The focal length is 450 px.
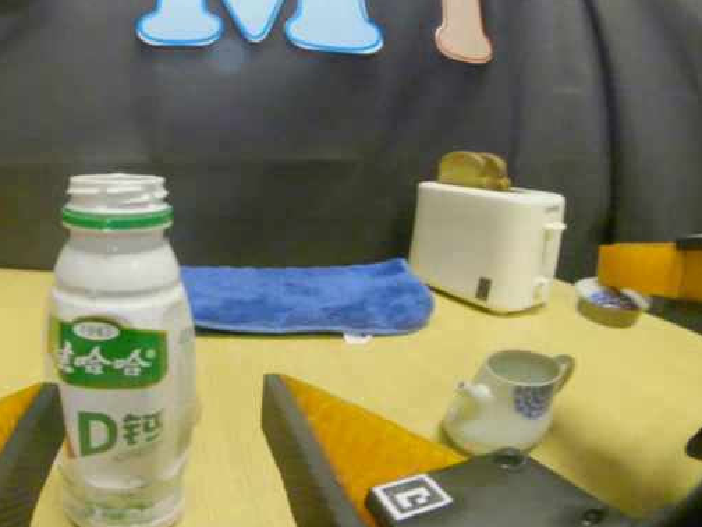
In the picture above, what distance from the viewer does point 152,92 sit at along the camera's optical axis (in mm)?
516

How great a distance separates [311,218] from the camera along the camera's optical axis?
0.669 m

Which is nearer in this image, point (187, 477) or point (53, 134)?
point (187, 477)

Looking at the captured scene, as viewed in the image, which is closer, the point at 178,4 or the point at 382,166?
the point at 178,4

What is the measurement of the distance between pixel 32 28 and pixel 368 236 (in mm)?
624

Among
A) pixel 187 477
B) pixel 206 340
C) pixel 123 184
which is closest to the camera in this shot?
pixel 123 184

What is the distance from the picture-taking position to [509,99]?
801 mm

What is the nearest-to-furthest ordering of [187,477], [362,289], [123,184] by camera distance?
1. [123,184]
2. [187,477]
3. [362,289]

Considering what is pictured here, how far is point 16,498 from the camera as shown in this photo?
0.256 ft

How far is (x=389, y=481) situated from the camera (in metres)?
0.105

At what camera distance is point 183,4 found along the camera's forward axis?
0.494 metres

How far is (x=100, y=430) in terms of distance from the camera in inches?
5.62

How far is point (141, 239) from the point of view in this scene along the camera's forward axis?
14.0 cm

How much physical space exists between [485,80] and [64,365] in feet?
2.765

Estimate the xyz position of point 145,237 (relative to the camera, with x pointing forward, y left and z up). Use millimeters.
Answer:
(142, 71, 9)

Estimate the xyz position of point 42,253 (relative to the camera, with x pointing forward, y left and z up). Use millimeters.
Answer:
(517, 427, 5)

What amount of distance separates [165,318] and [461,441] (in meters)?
0.248

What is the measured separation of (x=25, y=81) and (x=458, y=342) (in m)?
0.672

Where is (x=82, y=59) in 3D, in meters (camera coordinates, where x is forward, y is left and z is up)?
(0.458, 0.342, 0.315)

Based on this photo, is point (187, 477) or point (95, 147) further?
point (95, 147)

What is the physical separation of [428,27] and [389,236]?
411mm

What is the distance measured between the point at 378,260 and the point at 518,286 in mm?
251

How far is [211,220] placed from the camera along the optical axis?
23.63 inches
